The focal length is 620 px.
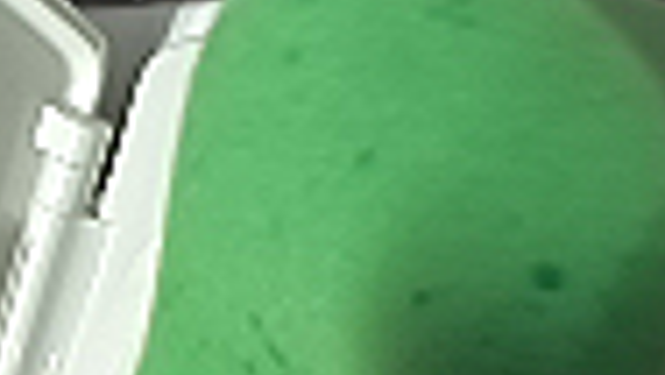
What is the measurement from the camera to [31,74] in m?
0.239

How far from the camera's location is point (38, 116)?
0.252 metres

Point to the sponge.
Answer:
(470,222)

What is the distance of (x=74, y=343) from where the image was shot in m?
0.280

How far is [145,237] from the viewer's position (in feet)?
0.866

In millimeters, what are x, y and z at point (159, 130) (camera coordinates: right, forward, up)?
(-73, 255, 24)

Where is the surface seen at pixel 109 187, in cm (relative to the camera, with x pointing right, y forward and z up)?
(-9.8, 26.8, 0.0)

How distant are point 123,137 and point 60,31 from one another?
0.051 meters

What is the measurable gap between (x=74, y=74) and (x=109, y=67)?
0.057 ft

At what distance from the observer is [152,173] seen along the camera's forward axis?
0.260 metres

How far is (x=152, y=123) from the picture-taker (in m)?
0.256

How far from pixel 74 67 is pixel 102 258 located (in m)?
0.084

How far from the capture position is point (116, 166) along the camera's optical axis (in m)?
0.265

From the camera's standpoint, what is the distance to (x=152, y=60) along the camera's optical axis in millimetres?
256
